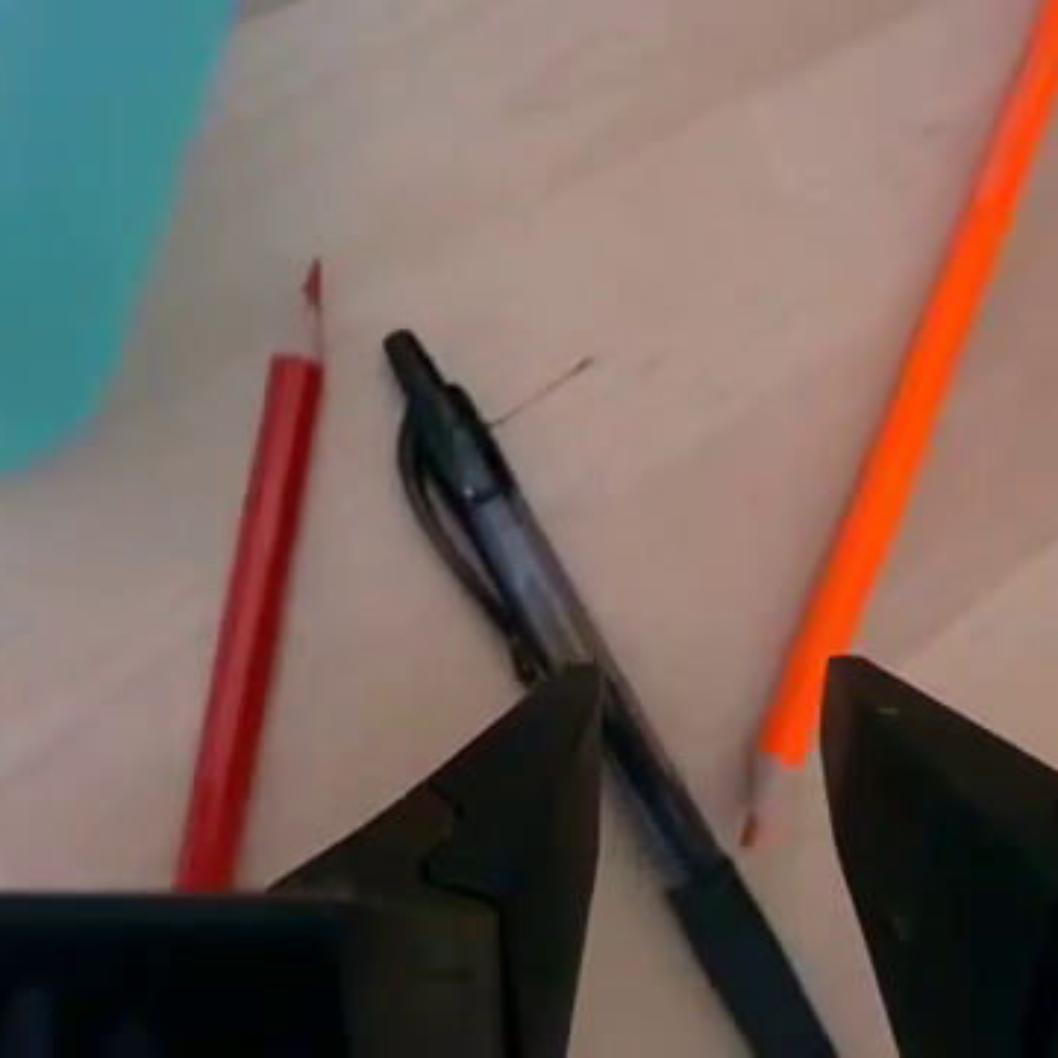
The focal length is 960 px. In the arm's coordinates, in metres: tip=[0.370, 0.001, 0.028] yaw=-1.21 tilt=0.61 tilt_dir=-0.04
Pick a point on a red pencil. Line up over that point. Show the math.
Red pencil: at (251, 615)
Going straight down, the gripper lands at: (612, 712)
Offset right in the picture ≈ -0.052 m
Offset up in the picture ≈ 0.013 m
Picture right, in the arm's axes = (cos(yaw), sin(yaw)) = (cos(-1.21), sin(-1.21)) = (0.353, -0.936)
Picture up, in the arm's axes = (-sin(yaw), cos(yaw)) = (0.936, 0.353)
Move = offset right · picture right + offset up · picture up = -0.052 · (0.353, -0.936) + 0.013 · (0.936, 0.353) = (-0.006, 0.053) m
Goal = tip + move = (0.370, 0.001) + (-0.006, 0.053) = (0.364, 0.054) m
Length of the move = √((-0.006)² + 0.053²) = 0.053 m
Lined up before the move (within 0.02 m)? 0.053 ≥ 0.02, so no
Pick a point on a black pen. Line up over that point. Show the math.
Black pen: at (521, 574)
Going straight down, the gripper lands at: (612, 712)
Offset right in the picture ≈ -0.014 m
Offset up in the picture ≈ 0.019 m
Picture right, in the arm's axes = (cos(yaw), sin(yaw)) = (cos(-1.21), sin(-1.21)) = (0.353, -0.936)
Picture up, in the arm's axes = (-sin(yaw), cos(yaw)) = (0.936, 0.353)
Move = offset right · picture right + offset up · picture up = -0.014 · (0.353, -0.936) + 0.019 · (0.936, 0.353) = (0.013, 0.020) m
Goal = tip + move = (0.370, 0.001) + (0.013, 0.020) = (0.383, 0.021) m
Length of the move = √(0.013² + 0.020²) = 0.024 m
Lined up before the move (within 0.02 m)? 0.024 ≥ 0.02, so no
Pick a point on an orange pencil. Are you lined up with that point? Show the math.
Orange pencil: at (924, 398)
Going straight down, the gripper lands at: (612, 712)
Offset right in the picture ≈ 0.053 m
Offset up in the picture ≈ 0.052 m
Picture right, in the arm's axes = (cos(yaw), sin(yaw)) = (cos(-1.21), sin(-1.21)) = (0.353, -0.936)
Picture up, in the arm's axes = (-sin(yaw), cos(yaw)) = (0.936, 0.353)
Move = offset right · picture right + offset up · picture up = 0.053 · (0.353, -0.936) + 0.052 · (0.936, 0.353) = (0.067, -0.031) m
Goal = tip + move = (0.370, 0.001) + (0.067, -0.031) = (0.437, -0.030) m
Length of the move = √(0.067² + (-0.031)²) = 0.074 m
Lined up (within 0.02 m)? 0.074 ≥ 0.02, so no
